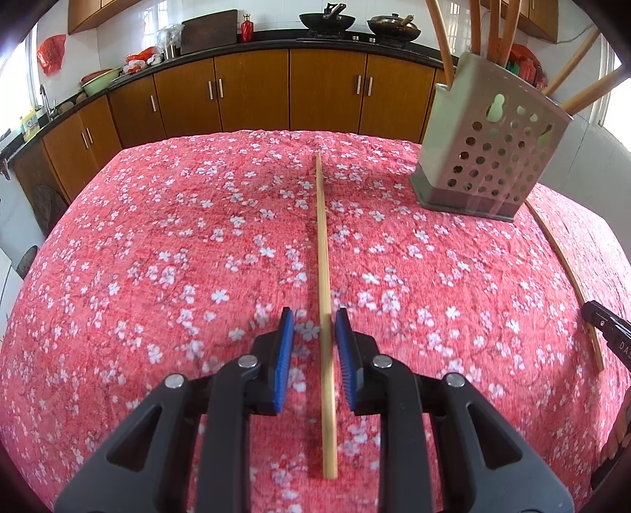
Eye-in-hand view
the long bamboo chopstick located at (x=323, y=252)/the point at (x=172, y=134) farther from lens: The point at (x=172, y=134)
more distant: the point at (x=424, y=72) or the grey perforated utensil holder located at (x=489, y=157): The point at (x=424, y=72)
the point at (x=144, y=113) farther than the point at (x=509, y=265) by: 32.4in
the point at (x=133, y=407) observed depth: 3.4in
